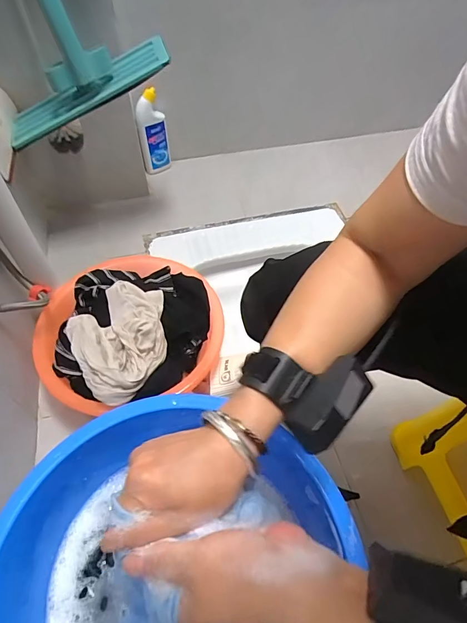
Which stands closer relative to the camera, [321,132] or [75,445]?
[75,445]

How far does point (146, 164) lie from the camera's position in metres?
1.17

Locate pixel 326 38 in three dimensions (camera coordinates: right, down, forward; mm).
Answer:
(218, -643, 916)

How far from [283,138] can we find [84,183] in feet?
2.00

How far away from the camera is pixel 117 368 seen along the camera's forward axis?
624 millimetres

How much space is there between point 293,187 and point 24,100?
0.82 meters

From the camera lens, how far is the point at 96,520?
1.558 ft

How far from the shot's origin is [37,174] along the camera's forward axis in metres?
1.02

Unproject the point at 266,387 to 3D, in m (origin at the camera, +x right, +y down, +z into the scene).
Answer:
(0.024, 0.056, 0.286)

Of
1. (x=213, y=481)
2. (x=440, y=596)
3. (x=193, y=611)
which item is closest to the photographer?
(x=440, y=596)

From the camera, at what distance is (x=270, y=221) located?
1.08 metres

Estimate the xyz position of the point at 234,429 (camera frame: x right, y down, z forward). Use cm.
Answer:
(0.1, 8.3, 27.6)

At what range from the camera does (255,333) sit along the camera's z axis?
482 mm

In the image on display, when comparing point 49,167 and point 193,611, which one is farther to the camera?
point 49,167

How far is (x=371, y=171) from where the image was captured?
4.522 ft

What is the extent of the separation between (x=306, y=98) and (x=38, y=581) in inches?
46.57

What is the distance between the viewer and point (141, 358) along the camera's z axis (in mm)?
650

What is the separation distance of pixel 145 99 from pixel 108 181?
255mm

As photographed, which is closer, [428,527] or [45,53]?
[428,527]

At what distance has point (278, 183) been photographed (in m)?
1.30

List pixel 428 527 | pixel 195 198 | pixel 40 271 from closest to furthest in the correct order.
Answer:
pixel 428 527
pixel 40 271
pixel 195 198

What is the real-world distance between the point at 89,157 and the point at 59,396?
66.8 cm

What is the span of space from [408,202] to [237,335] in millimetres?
798
